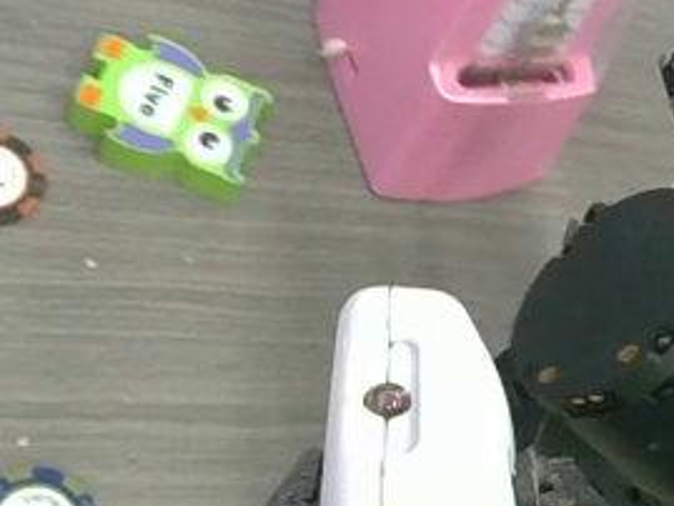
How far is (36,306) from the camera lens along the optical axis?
0.402m

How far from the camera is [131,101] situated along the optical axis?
0.432m

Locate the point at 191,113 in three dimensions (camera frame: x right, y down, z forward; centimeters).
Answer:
(-5.5, -5.3, 43.9)

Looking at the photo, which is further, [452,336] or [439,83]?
[439,83]

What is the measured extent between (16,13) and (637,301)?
0.320 metres

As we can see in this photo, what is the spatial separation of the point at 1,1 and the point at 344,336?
0.373 m

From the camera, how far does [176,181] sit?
17.44 inches

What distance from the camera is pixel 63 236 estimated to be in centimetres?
41.8

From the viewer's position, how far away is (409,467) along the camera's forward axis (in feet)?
0.352

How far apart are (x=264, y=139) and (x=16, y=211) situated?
10.7 cm

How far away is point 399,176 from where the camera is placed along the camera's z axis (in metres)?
0.463

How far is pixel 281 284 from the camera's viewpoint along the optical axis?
0.440 metres

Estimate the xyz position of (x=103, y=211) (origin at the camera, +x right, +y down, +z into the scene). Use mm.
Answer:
(-87, -15, 428)

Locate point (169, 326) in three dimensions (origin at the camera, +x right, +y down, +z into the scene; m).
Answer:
(-0.061, 0.029, 0.415)

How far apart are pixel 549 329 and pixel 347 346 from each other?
0.399 feet

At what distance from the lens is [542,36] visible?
1.386 ft

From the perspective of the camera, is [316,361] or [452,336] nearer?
[452,336]

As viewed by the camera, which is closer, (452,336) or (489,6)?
(452,336)

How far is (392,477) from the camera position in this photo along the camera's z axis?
0.107 metres

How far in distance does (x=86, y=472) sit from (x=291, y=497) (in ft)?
0.904

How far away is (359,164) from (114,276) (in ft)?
0.397
